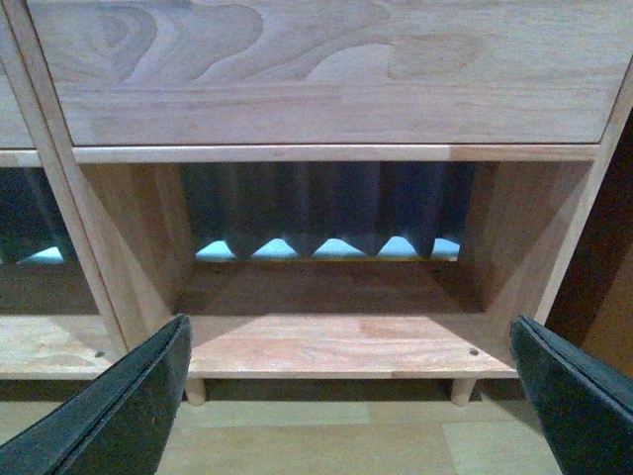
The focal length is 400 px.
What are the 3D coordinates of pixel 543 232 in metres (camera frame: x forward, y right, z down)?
(0.491, 0.284, -0.013)

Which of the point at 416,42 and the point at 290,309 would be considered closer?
the point at 416,42

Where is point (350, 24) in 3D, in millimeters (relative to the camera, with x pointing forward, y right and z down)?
(344, 30, -192)

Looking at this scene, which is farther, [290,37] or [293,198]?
[293,198]

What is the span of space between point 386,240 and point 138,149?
21.60 inches

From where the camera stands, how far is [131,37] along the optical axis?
352 millimetres

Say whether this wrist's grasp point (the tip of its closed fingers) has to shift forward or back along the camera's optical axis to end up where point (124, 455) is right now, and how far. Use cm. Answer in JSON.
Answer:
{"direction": "back", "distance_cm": 2.7}

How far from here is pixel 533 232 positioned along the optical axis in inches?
20.02

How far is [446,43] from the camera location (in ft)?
1.161

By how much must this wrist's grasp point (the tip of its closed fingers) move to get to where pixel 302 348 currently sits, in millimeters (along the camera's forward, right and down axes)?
(544, -32, 152)

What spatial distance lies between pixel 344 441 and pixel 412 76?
596 mm

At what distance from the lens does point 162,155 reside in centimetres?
40.7

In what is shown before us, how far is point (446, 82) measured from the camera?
37.0 centimetres

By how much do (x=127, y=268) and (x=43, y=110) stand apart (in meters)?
0.210

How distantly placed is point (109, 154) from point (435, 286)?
0.606 m

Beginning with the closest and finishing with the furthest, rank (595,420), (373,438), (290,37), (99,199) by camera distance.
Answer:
(595,420) → (290,37) → (99,199) → (373,438)

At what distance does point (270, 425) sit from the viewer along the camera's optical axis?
28.12 inches

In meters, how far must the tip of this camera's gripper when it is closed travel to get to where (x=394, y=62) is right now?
0.327

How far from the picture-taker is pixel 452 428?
0.701m

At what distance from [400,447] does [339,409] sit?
0.127 meters

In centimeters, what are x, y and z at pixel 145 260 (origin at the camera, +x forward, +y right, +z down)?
(55.9, -24.4, 2.6)

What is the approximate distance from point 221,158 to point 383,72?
0.594ft

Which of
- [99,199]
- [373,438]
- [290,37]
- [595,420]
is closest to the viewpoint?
[595,420]

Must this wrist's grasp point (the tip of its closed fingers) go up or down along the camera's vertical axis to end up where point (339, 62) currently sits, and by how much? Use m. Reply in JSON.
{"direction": "up", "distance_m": 0.188}

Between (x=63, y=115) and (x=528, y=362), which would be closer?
(x=528, y=362)

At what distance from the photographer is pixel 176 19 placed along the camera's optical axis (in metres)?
0.342

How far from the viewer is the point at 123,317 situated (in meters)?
0.538
